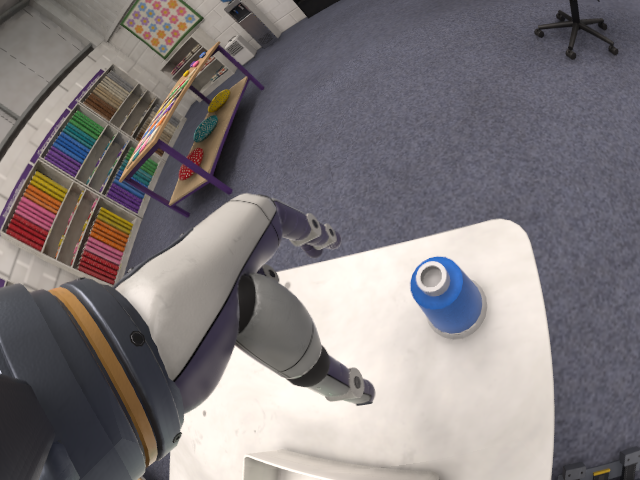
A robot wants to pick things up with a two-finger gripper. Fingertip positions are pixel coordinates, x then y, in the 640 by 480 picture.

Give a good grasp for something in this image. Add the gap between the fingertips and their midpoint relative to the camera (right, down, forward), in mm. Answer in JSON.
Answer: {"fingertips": [[413, 317], [473, 266]], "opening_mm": 67, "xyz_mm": [106, 45, 231]}

